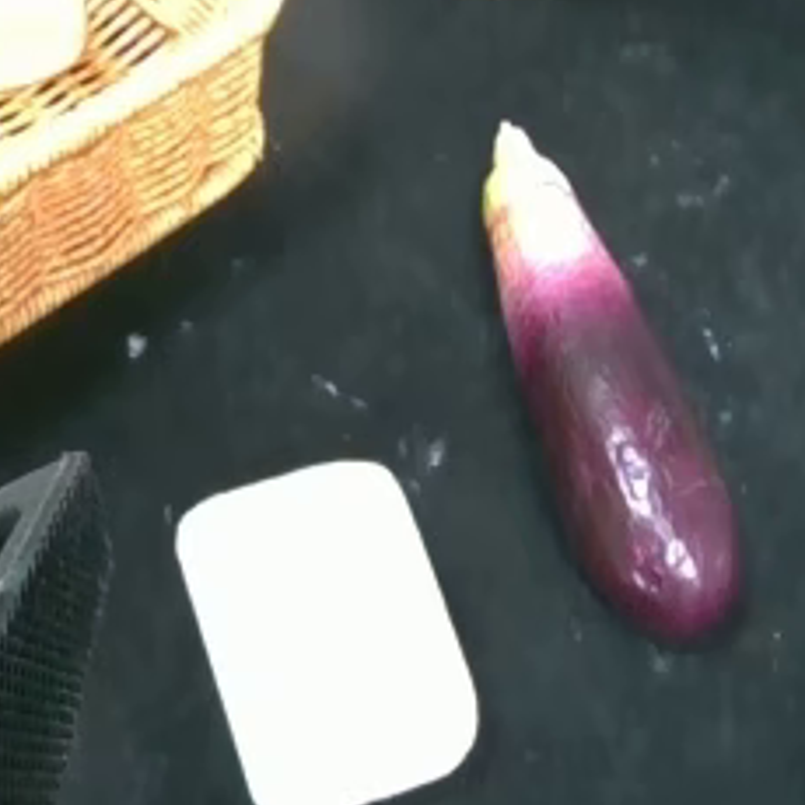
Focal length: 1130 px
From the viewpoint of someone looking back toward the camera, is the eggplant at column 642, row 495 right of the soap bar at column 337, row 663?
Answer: No.
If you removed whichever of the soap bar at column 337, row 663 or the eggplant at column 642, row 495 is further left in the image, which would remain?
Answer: The eggplant.
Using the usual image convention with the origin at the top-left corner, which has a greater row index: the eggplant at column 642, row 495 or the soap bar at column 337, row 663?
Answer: The soap bar.
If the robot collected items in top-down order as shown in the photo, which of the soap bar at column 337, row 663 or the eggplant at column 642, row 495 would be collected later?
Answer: The soap bar.
